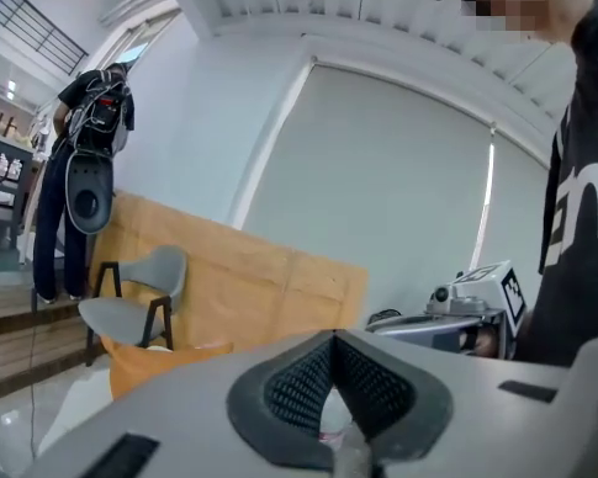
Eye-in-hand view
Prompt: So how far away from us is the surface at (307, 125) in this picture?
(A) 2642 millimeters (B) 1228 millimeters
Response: B

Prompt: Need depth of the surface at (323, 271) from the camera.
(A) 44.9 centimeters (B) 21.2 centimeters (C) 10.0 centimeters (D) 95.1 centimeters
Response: D

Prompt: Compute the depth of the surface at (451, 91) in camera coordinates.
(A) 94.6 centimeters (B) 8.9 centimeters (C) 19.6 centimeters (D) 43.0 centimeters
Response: A

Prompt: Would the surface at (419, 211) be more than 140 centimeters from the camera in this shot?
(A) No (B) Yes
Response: A

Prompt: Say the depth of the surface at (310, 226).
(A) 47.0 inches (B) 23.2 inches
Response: A

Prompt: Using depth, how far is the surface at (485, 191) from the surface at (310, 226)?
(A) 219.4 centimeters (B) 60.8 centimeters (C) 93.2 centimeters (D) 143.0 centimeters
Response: D

